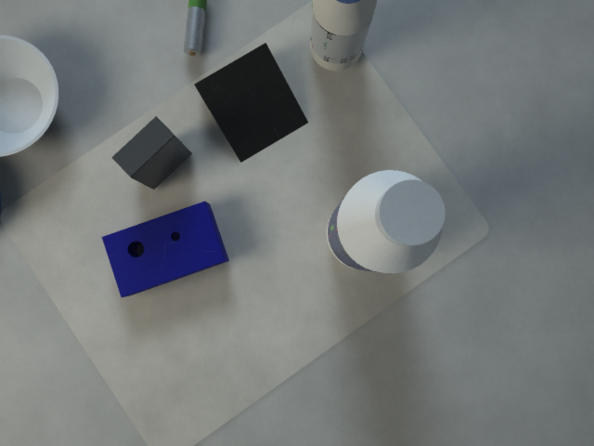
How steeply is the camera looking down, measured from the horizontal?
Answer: 86 deg
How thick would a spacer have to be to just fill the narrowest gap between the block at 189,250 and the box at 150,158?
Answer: 1.0 in
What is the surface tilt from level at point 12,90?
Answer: 0 deg
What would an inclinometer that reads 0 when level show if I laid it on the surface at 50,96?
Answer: 49 deg
